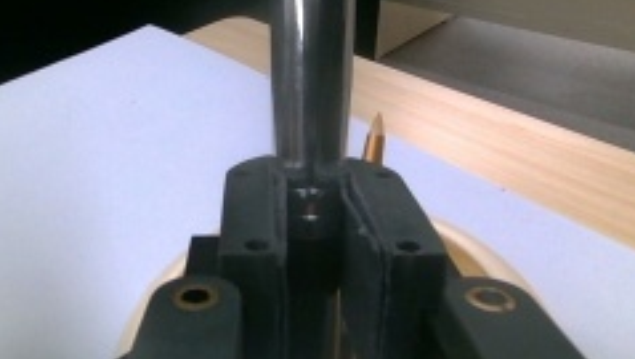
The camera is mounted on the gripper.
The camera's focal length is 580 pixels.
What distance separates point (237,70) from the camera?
Approximately 45.4 cm.
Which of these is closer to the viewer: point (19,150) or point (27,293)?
Point (27,293) is closer.
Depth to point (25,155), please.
37.8 cm.
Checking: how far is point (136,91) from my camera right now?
The camera is 44.2 cm from point (136,91).
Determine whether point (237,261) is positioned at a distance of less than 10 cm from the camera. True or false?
true
